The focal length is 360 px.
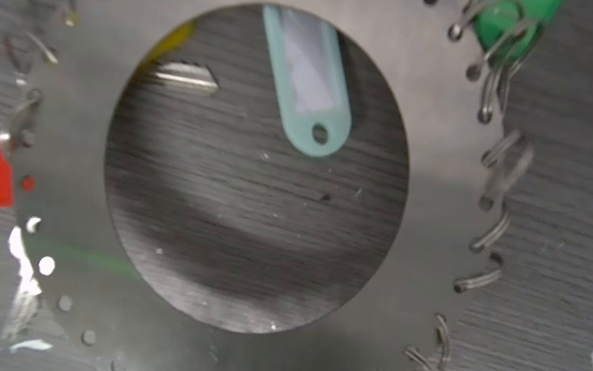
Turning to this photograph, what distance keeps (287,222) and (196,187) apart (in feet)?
0.111

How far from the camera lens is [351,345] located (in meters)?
0.108

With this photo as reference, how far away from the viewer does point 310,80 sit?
11.6cm

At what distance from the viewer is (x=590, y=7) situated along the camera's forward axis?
0.123 meters

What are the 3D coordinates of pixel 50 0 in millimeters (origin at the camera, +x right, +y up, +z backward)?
(-77, 53, -117)

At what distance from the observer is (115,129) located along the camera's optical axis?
121mm

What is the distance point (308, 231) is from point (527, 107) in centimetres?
7.9

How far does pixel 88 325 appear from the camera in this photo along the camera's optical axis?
0.101 meters

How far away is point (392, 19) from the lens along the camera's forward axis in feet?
0.363

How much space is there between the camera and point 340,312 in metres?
0.108

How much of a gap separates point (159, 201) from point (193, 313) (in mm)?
41

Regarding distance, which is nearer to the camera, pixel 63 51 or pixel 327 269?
pixel 63 51

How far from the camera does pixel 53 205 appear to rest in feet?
0.339

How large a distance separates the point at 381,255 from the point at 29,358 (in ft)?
0.469

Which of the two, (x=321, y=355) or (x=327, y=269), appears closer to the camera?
(x=321, y=355)

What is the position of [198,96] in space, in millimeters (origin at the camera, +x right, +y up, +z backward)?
(-33, 26, -121)

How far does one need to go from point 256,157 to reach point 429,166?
5.5 cm

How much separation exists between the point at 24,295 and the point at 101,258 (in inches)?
2.09

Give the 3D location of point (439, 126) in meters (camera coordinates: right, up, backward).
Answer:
(0.041, 0.015, -0.111)

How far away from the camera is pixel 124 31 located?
0.352ft
